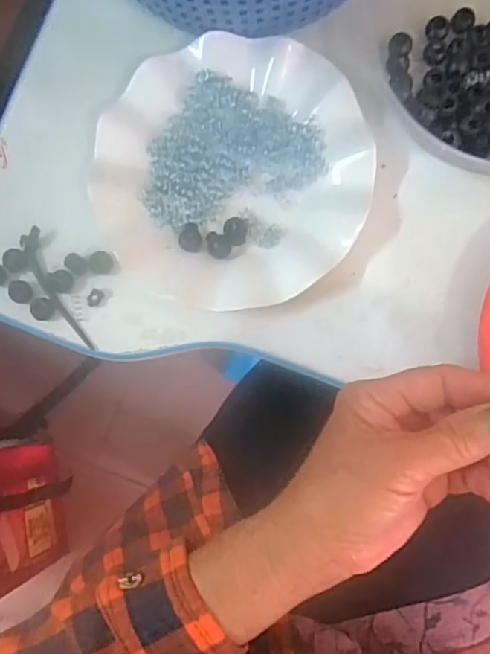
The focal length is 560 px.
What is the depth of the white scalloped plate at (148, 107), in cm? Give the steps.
Edge pixels: (89, 177), (375, 177)
Real size ≈ 19.3 cm
Apparent size = 375 − 89 = 286 px
Distance from the camera = focal length × real size ÷ apparent size = 560 × 19.3 ÷ 286 = 37.8 cm
